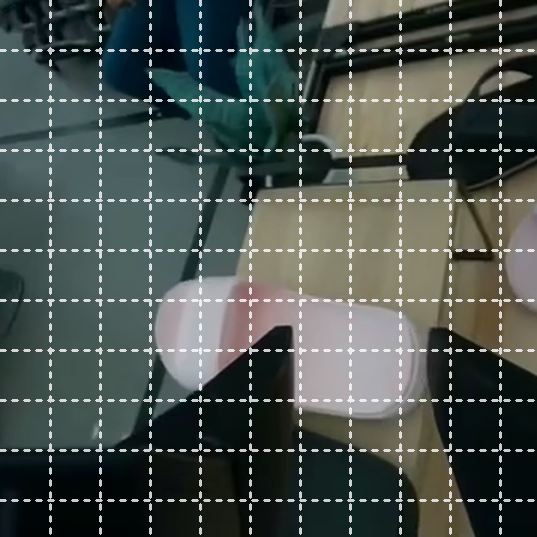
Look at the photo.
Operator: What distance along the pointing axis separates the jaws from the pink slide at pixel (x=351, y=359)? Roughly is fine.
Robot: ~20 centimetres
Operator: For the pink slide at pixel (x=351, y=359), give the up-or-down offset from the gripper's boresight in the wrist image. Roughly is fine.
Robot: down 12 centimetres
